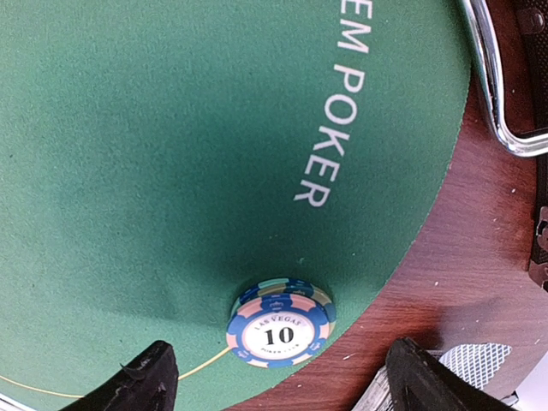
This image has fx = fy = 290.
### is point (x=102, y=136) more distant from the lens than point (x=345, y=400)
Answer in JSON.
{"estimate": false}

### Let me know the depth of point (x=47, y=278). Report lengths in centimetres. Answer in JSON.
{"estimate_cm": 9.3}

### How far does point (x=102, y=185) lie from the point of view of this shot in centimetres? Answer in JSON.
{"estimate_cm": 8.4}

